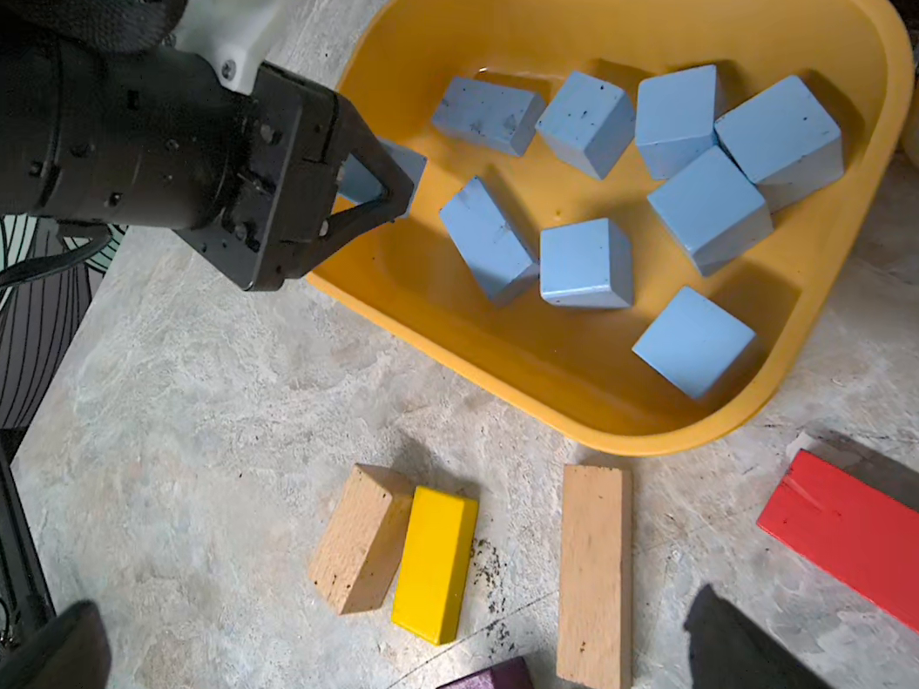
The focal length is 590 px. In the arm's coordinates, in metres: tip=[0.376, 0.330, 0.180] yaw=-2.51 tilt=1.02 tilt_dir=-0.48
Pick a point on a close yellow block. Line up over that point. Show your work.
Close yellow block: pixel (441, 516)
Where the gripper would land: (652, 599)
Gap right in the picture ≈ -0.083 m
Gap up in the picture ≈ 0.030 m
Picture right, in the arm's axes = (cos(yaw), sin(yaw)) = (cos(-2.51), sin(-2.51)) = (-0.807, -0.590)
Picture up, in the arm's axes = (-sin(yaw), cos(yaw)) = (0.590, -0.807)
Move = gap right · picture right + gap up · picture up = -0.083 · (-0.807, -0.590) + 0.030 · (0.590, -0.807) = (0.085, 0.025) m
New position = tip + move = (0.376, 0.330) + (0.085, 0.025) = (0.461, 0.355) m
Distance to move = √(0.085² + 0.025²) = 0.089 m
Lined up to begin with (within 0.02 m)? 0.089 ≥ 0.02, so no
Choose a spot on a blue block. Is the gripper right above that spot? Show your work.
Blue block: pixel (696, 339)
Where the gripper would land: (652, 599)
Gap right in the picture ≈ 0.036 m
Gap up in the picture ≈ 0.080 m
Picture right, in the arm's axes = (cos(yaw), sin(yaw)) = (cos(-2.51), sin(-2.51)) = (-0.807, -0.590)
Picture up, in the arm's axes = (-sin(yaw), cos(yaw)) = (0.590, -0.807)
Move = gap right · picture right + gap up · picture up = 0.036 · (-0.807, -0.590) + 0.080 · (0.590, -0.807) = (0.018, -0.086) m
New position = tip + move = (0.376, 0.330) + (0.018, -0.086) = (0.394, 0.244) m
Distance to move = √(0.018² + (-0.086)²) = 0.088 m
Lined up (within 0.02 m)? 0.088 ≥ 0.02, so no
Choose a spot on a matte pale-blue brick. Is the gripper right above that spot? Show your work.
Matte pale-blue brick: pixel (586, 270)
Where the gripper would land: (652, 599)
Gap right in the picture ≈ 0.001 m
Gap up in the picture ≈ 0.115 m
Picture right, in the arm's axes = (cos(yaw), sin(yaw)) = (cos(-2.51), sin(-2.51)) = (-0.807, -0.590)
Picture up, in the arm's axes = (-sin(yaw), cos(yaw)) = (0.590, -0.807)
Move = gap right · picture right + gap up · picture up = 0.001 · (-0.807, -0.590) + 0.115 · (0.590, -0.807) = (0.067, -0.093) m
New position = tip + move = (0.376, 0.330) + (0.067, -0.093) = (0.443, 0.237) m
Distance to move = √(0.067² + (-0.093)²) = 0.115 m
Lined up (within 0.02 m)? 0.115 ≥ 0.02, so no
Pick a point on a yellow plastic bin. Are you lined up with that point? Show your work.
Yellow plastic bin: pixel (516, 23)
Where the gripper would land: (652, 599)
Gap right in the picture ≈ -0.015 m
Gap up in the picture ≈ 0.247 m
Picture right, in the arm's axes = (cos(yaw), sin(yaw)) = (cos(-2.51), sin(-2.51)) = (-0.807, -0.590)
Picture up, in the arm's axes = (-sin(yaw), cos(yaw)) = (0.590, -0.807)
Move = gap right · picture right + gap up · picture up = -0.015 · (-0.807, -0.590) + 0.247 · (0.590, -0.807) = (0.158, -0.190) m
New position = tip + move = (0.376, 0.330) + (0.158, -0.190) = (0.534, 0.140) m
Distance to move = √(0.158² + (-0.190)²) = 0.247 m
Lined up (within 0.02 m)? 0.247 ≥ 0.02, so no
